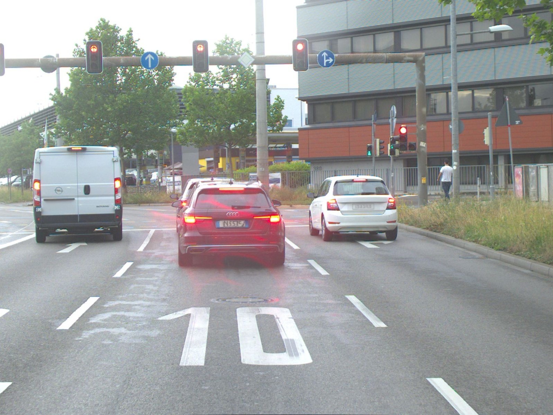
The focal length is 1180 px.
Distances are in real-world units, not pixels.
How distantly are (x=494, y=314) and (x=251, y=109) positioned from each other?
4949 cm

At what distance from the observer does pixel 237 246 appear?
19.0 m

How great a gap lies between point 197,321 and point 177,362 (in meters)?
2.30

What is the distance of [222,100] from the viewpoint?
210ft

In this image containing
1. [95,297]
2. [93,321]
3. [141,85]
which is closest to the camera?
[93,321]

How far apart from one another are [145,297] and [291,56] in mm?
25242

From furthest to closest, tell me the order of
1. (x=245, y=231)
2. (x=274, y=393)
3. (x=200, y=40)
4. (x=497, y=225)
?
(x=200, y=40) > (x=497, y=225) > (x=245, y=231) > (x=274, y=393)

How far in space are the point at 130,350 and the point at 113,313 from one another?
2.48 m

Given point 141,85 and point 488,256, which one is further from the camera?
point 141,85

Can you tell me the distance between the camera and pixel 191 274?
17893mm

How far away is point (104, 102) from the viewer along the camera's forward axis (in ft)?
224

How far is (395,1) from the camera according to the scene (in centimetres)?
7291

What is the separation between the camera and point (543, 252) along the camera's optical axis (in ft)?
64.3

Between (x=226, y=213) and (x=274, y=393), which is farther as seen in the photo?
(x=226, y=213)

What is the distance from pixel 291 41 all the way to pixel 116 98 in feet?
103

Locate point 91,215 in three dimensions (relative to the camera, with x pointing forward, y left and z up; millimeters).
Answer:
(27361, 4285, -181)

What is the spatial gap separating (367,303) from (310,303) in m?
0.68

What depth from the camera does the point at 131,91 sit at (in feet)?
225

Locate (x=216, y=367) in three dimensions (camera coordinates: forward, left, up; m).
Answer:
(9.39, 0.48, -1.26)

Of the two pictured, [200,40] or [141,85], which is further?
[141,85]

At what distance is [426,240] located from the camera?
2529cm

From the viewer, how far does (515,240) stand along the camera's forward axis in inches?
860

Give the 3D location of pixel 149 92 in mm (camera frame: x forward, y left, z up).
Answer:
(67599, 7248, 6526)
